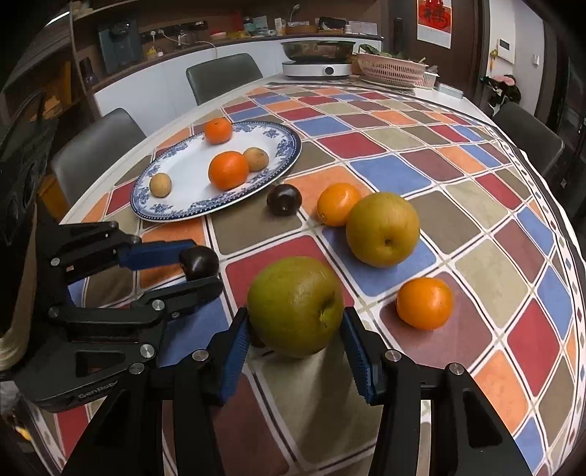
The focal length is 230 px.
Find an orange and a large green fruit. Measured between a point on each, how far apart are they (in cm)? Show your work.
Orange: at (424, 300), depth ≈ 10.6 cm
Large green fruit: at (293, 301), depth ≈ 9.0 cm
Difference in the image plane ≈ 7.0 cm
Depth difference = 10.6 − 9.0 = 1.6 cm
Total distance = √(difference in the image plane² + depth difference²) = √(7.0² + 1.6²) = 7.2 cm
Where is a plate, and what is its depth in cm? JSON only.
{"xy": [194, 197], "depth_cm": 20.7}
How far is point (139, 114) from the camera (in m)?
0.682
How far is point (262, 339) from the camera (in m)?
0.100
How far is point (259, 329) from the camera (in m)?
0.098
